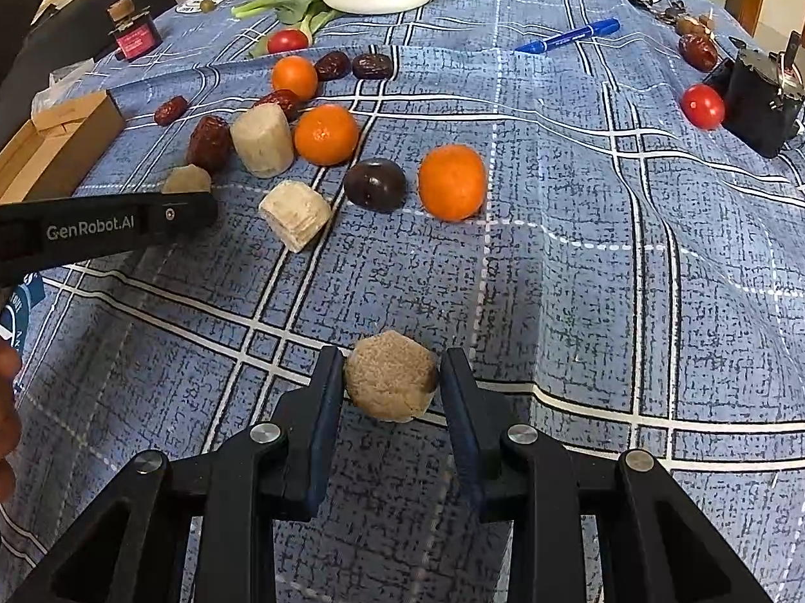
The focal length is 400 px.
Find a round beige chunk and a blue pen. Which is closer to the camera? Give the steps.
Round beige chunk: at (391, 384), depth ≈ 11.2 cm
Blue pen: at (568, 37), depth ≈ 25.6 cm
Depths: 11.2 < 25.6
Closer to the camera: round beige chunk
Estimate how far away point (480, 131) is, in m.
0.203
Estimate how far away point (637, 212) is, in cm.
15.6
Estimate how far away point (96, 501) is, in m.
0.049
